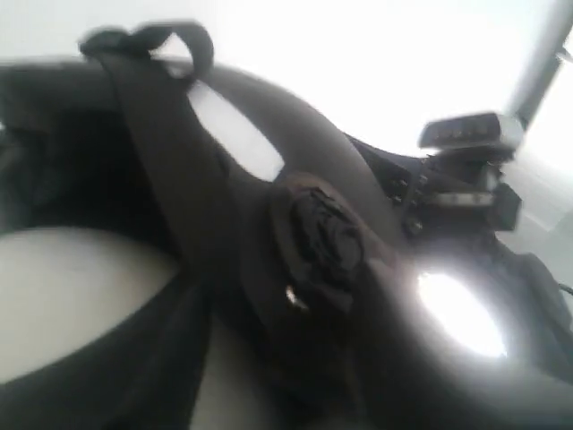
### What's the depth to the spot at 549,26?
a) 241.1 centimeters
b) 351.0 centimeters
a

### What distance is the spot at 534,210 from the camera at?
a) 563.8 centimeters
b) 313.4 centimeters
b

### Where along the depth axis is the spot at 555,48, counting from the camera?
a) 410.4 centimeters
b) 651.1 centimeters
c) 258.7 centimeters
c

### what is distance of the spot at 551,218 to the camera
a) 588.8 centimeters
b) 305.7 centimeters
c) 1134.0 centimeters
b

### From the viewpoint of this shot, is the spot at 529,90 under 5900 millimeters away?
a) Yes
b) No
a

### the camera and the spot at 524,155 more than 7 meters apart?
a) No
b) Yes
a

